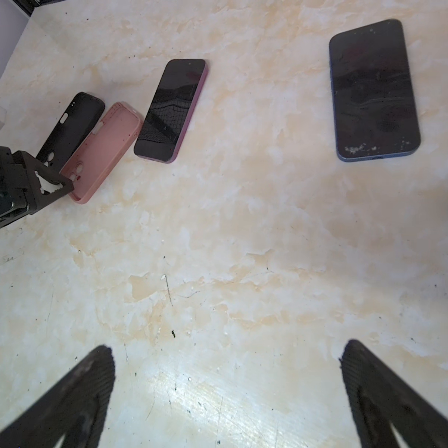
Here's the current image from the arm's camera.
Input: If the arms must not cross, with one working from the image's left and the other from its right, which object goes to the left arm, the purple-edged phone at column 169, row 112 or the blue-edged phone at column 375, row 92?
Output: the purple-edged phone
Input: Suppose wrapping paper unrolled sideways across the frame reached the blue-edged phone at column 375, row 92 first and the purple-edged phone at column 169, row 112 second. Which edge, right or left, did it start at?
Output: right
